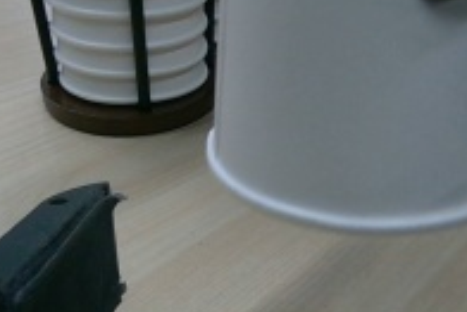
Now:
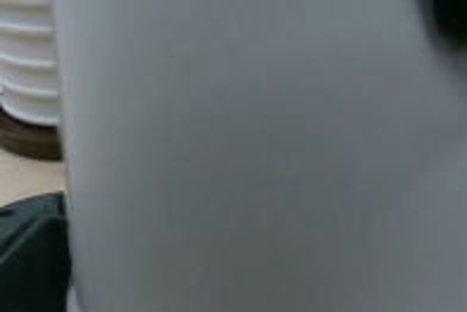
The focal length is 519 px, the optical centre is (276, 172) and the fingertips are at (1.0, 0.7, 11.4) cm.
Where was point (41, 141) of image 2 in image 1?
[100, 117]
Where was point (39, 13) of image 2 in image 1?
out of view
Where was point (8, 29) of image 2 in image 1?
[73, 13]
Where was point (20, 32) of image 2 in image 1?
[85, 15]
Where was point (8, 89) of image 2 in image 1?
[67, 68]
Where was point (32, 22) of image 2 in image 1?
[98, 7]
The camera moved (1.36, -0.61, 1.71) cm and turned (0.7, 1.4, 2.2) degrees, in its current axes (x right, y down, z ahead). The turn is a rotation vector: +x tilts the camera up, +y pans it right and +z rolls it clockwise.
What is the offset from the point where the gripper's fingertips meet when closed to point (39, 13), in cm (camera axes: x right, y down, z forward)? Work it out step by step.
In image 1: out of view, so can't triangulate
Depth by eye ≈ 22.5 cm
Right of the camera ≈ -10.4 cm
Down from the camera ≈ -7.0 cm
From the fingertips = (right, down, depth) − fingertips = (-10.4, -7.0, 22.5) − (1.0, 0.7, 11.4) = (-11.4, -7.7, 11.1) cm
Between the fingers? no
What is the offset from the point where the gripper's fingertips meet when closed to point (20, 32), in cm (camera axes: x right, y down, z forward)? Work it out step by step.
In image 1: (85, 15)
Lens distortion: small
Without the rotation = (85, 15) rotated by (-0.7, -1.4, -2.2) degrees = (65, 28)
Parallax in x = 65 − 20 = 45 px
Pixels from centre = 65 − 276 = -211 px
Depth = (focal length × move right − pixels from centre × move ahead) ÷ parallax = (519 × 1.36 − (-211) × 1.71) ÷ 45 = (705.84 − (-360.81)) ÷ 45 = 1066.65 ÷ 45 = 23.7 cm
Right of the camera ≈ -11.8 cm
Down from the camera ≈ -6.5 cm
From the fingertips = (right, down, depth) − fingertips = (-11.8, -6.5, 23.7) − (1.0, 0.7, 11.4) = (-12.8, -7.2, 12.3) cm
Between the fingers? no
